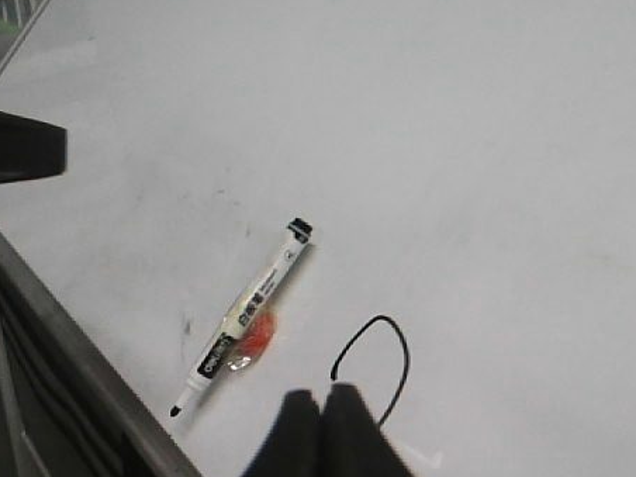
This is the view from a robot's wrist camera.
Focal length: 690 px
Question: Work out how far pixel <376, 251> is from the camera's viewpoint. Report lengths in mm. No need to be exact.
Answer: That's 387 mm.

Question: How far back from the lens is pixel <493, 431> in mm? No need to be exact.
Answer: 305 mm or so.

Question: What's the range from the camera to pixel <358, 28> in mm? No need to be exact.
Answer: 474 mm.

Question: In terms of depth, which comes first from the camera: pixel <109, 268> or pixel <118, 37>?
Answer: pixel <109, 268>

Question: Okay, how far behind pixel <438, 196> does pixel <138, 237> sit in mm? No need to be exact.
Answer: Just about 152 mm.

